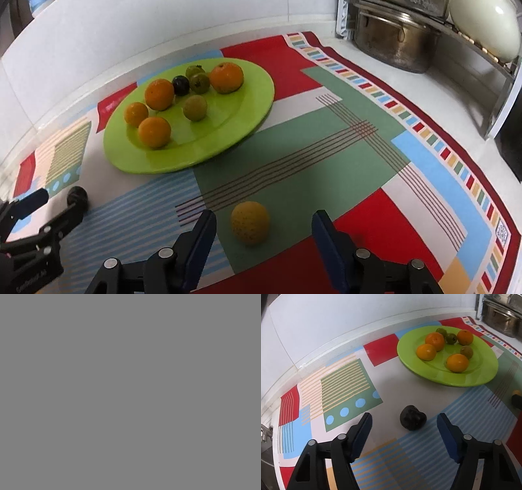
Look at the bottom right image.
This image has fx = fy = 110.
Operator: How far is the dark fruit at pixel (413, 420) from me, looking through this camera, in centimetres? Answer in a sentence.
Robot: In camera coordinates, the dark fruit at pixel (413, 420) has a depth of 11.8 cm.
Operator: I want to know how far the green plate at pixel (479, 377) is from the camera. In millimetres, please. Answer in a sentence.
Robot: The green plate at pixel (479, 377) sits 152 mm from the camera.
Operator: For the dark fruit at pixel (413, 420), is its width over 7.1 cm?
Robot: no
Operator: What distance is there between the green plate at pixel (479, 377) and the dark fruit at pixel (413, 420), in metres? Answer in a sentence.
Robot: The distance separating the green plate at pixel (479, 377) and the dark fruit at pixel (413, 420) is roughly 0.126 m.
